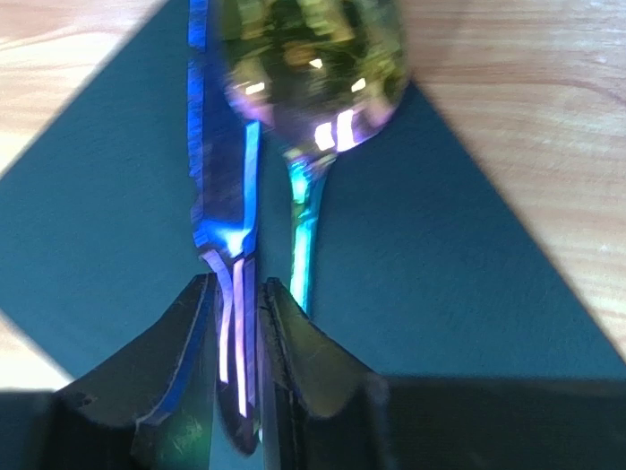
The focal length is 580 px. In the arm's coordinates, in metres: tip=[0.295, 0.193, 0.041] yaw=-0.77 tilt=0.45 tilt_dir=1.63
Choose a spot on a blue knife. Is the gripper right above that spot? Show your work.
Blue knife: pixel (222, 157)
Spot straight below the gripper: (267, 229)
Offset right in the picture ≈ -0.013 m
Offset up in the picture ≈ 0.024 m
Picture right, in the arm's axes = (cos(yaw), sin(yaw)) = (cos(-0.77), sin(-0.77)) = (0.718, -0.696)
Picture up, in the arm's axes = (-sin(yaw), cos(yaw)) = (0.696, 0.718)
Move = offset right * picture right + offset up * picture up = -0.013 * (0.718, -0.696) + 0.024 * (0.696, 0.718) = (0.007, 0.026) m
New position = tip + move = (0.295, 0.193) + (0.007, 0.026) = (0.302, 0.219) m
Distance to move = sqrt(0.007^2 + 0.026^2) = 0.027 m
Lined up (within 0.02 m)? 0.027 >= 0.02, so no
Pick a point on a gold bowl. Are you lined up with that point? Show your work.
Gold bowl: pixel (310, 16)
Spot straight below the gripper: (267, 229)
Offset right in the picture ≈ 0.016 m
Offset up in the picture ≈ 0.070 m
Picture right, in the arm's axes = (cos(yaw), sin(yaw)) = (cos(-0.77), sin(-0.77)) = (0.718, -0.696)
Picture up, in the arm's axes = (-sin(yaw), cos(yaw)) = (0.696, 0.718)
Move = offset right * picture right + offset up * picture up = 0.016 * (0.718, -0.696) + 0.070 * (0.696, 0.718) = (0.060, 0.039) m
New position = tip + move = (0.295, 0.193) + (0.060, 0.039) = (0.355, 0.232) m
Distance to move = sqrt(0.060^2 + 0.039^2) = 0.072 m
Lined up (within 0.02 m)? 0.072 >= 0.02, so no
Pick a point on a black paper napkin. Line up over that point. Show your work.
Black paper napkin: pixel (74, 238)
Spot straight below the gripper: (267, 229)
Offset right in the picture ≈ -0.073 m
Offset up in the picture ≈ -0.021 m
Picture right, in the arm's axes = (cos(yaw), sin(yaw)) = (cos(-0.77), sin(-0.77)) = (0.718, -0.696)
Picture up, in the arm's axes = (-sin(yaw), cos(yaw)) = (0.696, 0.718)
Move = offset right * picture right + offset up * picture up = -0.073 * (0.718, -0.696) + (-0.021) * (0.696, 0.718) = (-0.067, 0.036) m
New position = tip + move = (0.295, 0.193) + (-0.067, 0.036) = (0.228, 0.229) m
Distance to move = sqrt((-0.067)^2 + 0.036^2) = 0.076 m
Lined up before moving (within 0.02 m)? 0.076 >= 0.02, so no
